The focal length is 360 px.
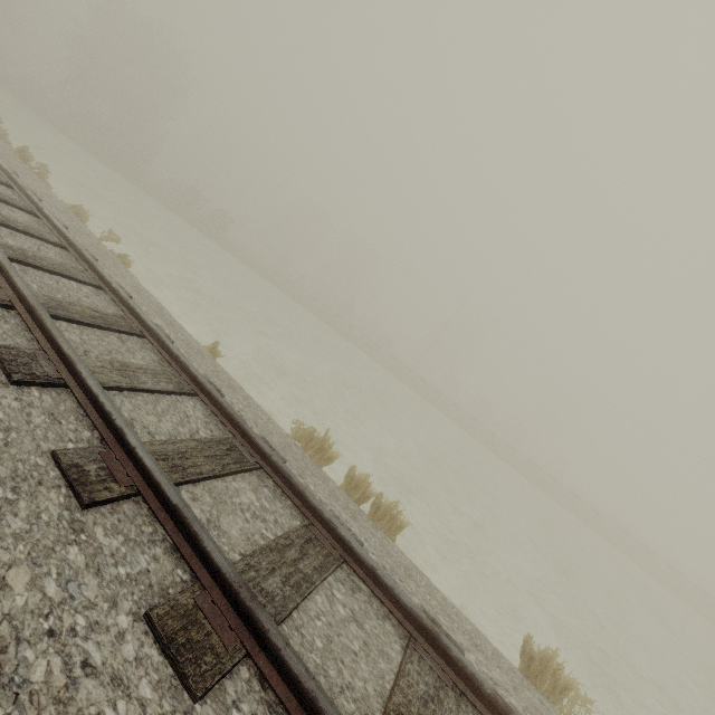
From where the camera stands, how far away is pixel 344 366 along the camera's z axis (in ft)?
74.1

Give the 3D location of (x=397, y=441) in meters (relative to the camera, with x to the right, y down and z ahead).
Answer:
(1.67, 3.56, 15.08)

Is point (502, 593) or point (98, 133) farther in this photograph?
point (98, 133)

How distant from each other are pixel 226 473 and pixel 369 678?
216 cm

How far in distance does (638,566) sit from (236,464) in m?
32.3

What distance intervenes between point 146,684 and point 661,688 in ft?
47.3

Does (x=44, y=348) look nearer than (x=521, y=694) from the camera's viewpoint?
Yes

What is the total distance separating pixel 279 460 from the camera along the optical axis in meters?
4.24

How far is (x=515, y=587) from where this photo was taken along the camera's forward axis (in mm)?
9602

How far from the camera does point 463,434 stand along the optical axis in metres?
29.5

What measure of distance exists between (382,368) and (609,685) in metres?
25.9

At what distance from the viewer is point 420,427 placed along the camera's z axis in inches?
821

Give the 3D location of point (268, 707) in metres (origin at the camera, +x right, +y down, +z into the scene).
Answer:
(-0.53, 2.09, 2.13)

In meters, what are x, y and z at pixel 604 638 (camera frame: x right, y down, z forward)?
(7.24, 8.22, 10.46)

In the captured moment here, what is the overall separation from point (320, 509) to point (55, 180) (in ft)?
67.8

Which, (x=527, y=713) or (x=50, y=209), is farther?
(x=50, y=209)

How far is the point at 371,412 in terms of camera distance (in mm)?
16703

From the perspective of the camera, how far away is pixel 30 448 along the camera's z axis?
2.62 meters

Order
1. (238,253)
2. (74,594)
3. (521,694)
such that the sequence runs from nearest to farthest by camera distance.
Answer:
(74,594), (521,694), (238,253)

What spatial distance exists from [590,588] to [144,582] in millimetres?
17237

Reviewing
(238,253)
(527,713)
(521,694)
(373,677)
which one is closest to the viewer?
(373,677)
